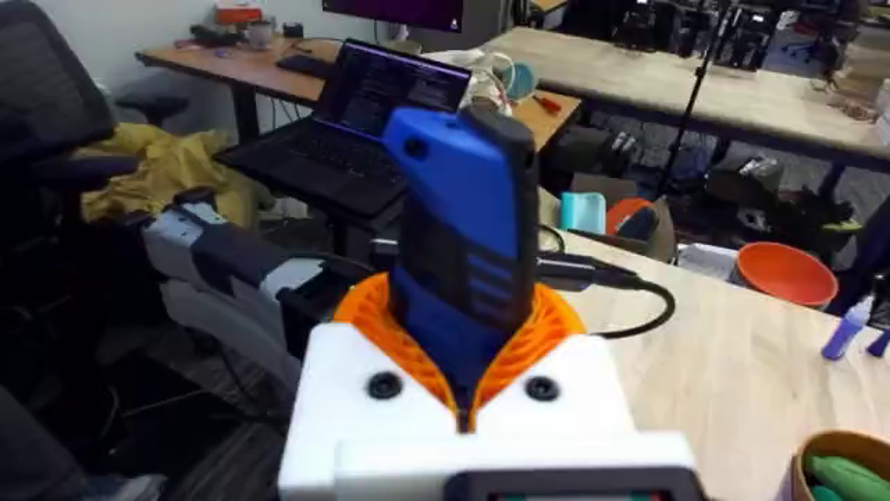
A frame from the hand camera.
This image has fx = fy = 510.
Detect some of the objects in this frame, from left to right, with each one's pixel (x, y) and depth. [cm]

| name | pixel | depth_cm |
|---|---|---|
| black office chair | [73, 274] | 117.1 |
| yellow jacket | [170, 164] | 139.0 |
| black keyboard | [299, 63] | 173.8 |
| black laptop | [337, 155] | 93.0 |
| black keyboard | [337, 149] | 94.8 |
| cardboard box | [661, 245] | 97.2 |
| orange bucket | [779, 270] | 90.8 |
| purple glue bottle | [855, 317] | 64.7 |

